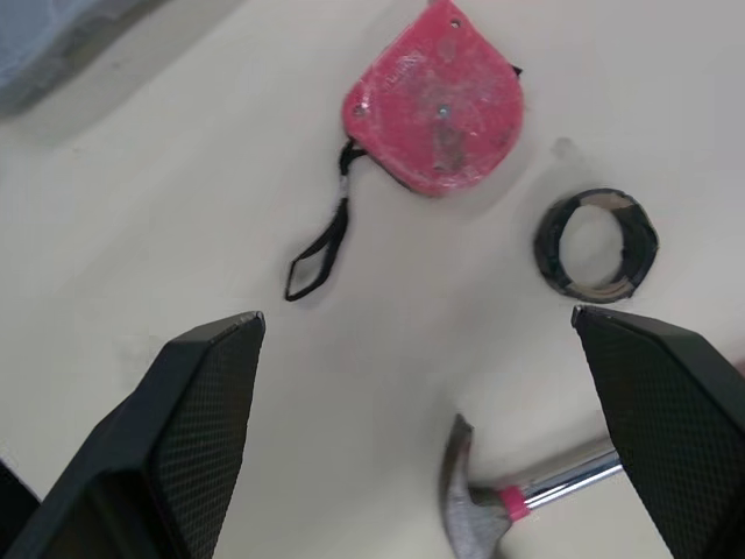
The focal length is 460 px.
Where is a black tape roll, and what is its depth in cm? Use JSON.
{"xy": [640, 238], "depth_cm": 17.3}
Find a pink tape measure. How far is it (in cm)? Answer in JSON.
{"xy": [433, 111], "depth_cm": 16.4}
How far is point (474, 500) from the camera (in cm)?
17.2
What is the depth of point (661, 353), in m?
0.07
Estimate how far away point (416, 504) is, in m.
0.18
